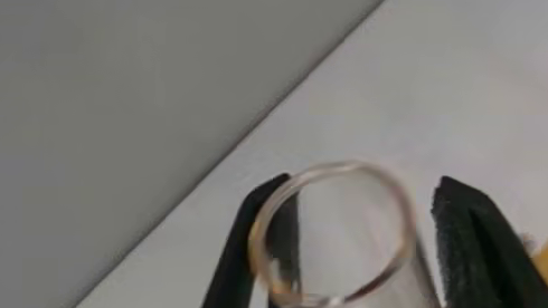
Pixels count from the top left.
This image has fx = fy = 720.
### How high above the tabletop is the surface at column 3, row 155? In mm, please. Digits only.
86

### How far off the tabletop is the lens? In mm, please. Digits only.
250

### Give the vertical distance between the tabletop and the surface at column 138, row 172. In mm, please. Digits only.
35

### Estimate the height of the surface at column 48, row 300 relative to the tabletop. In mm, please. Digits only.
17

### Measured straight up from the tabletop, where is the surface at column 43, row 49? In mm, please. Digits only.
107

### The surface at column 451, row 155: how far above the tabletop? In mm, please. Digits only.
0

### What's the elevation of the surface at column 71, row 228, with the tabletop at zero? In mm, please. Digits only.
38

